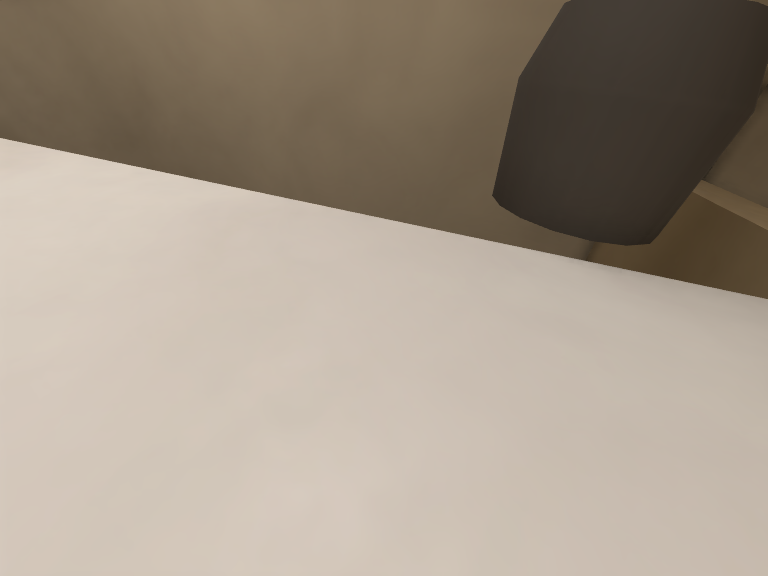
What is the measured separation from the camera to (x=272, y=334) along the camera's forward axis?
171 millimetres

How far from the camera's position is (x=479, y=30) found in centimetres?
70.6

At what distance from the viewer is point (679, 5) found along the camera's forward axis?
228 millimetres

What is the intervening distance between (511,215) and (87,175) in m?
0.86

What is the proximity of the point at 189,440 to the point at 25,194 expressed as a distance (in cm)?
29.5

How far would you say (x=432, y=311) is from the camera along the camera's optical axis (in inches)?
8.07

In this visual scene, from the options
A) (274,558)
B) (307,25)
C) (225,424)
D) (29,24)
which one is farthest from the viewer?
(29,24)

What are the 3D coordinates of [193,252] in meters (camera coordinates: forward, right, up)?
(0.226, -0.131, 0.024)

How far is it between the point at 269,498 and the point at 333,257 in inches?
6.50

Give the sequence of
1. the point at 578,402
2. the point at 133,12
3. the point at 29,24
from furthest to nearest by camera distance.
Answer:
the point at 29,24 → the point at 133,12 → the point at 578,402

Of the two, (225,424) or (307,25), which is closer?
(225,424)

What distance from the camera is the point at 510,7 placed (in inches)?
26.60

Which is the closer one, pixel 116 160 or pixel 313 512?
pixel 313 512

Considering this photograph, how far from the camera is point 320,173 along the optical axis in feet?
3.12

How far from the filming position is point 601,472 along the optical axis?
0.428ft

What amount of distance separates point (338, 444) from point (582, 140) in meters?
0.30

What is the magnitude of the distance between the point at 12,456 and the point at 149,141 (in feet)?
3.97

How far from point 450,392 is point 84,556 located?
0.436 feet

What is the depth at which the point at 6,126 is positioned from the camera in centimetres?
111.5

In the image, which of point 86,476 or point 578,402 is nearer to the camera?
point 86,476

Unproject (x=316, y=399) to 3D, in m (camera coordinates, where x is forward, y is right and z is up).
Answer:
(0.142, -0.029, -0.048)

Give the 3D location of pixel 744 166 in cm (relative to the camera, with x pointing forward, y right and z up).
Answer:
(65.7, 72.2, 24.3)

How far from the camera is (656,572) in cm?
10.5
